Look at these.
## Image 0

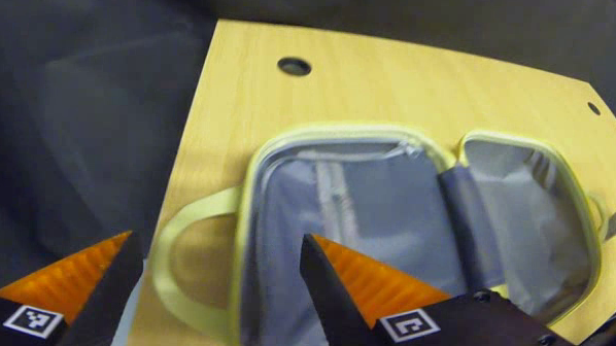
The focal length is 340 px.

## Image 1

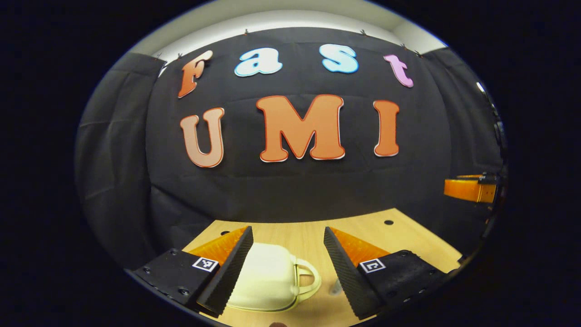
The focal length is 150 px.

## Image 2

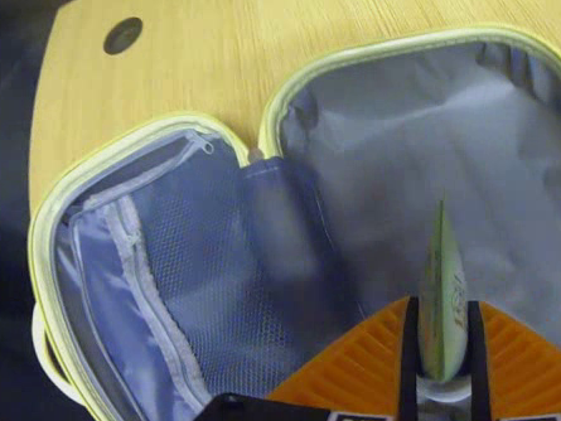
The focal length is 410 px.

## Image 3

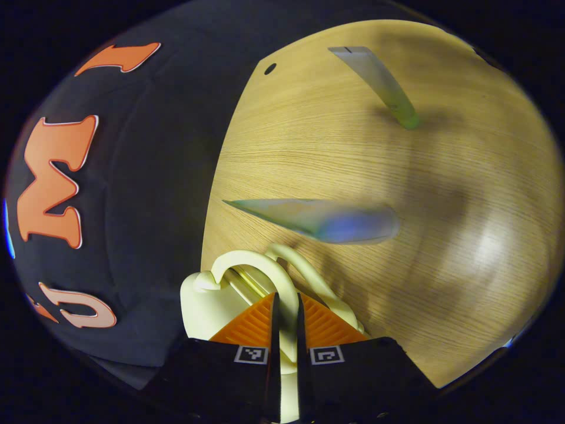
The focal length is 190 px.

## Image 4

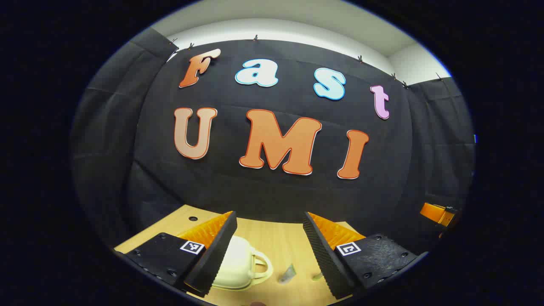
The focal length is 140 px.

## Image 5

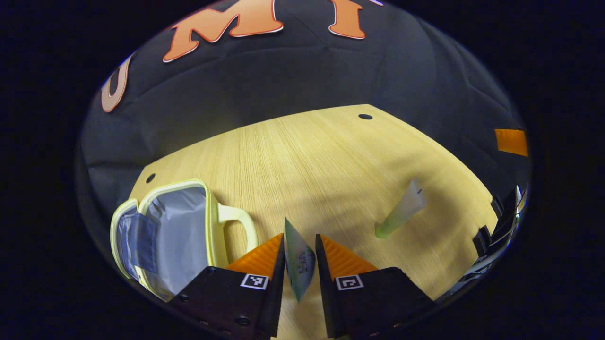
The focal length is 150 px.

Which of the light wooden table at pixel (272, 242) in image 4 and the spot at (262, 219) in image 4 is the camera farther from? The spot at (262, 219) in image 4
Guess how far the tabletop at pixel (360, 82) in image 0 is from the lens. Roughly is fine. 537 mm
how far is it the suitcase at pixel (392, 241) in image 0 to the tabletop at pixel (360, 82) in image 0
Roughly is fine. 326 mm
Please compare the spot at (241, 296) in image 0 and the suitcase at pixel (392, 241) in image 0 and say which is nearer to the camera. The spot at (241, 296) in image 0
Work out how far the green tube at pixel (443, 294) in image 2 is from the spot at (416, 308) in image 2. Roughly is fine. 14 mm
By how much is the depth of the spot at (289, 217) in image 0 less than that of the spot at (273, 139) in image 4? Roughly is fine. 341 mm
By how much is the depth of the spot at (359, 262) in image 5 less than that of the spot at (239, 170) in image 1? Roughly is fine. 601 mm
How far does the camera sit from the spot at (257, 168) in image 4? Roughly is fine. 708 mm
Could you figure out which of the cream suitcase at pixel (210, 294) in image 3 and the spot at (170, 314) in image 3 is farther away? The spot at (170, 314) in image 3
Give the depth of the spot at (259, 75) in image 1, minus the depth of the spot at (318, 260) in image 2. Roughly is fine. 285 mm
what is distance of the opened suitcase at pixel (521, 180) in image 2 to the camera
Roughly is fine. 266 mm
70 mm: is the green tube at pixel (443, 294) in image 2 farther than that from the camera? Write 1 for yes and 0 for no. 1
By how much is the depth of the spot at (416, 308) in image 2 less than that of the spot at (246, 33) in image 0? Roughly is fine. 439 mm
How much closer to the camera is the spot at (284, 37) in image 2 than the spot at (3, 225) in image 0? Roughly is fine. 112 mm
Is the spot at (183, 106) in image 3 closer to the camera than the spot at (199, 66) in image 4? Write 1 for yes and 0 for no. 1
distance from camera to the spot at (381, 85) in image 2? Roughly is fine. 285 mm
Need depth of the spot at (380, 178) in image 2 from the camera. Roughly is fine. 299 mm
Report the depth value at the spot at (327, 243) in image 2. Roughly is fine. 276 mm
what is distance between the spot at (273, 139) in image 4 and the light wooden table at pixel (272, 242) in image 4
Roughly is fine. 658 mm
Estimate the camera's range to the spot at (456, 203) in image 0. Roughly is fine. 348 mm
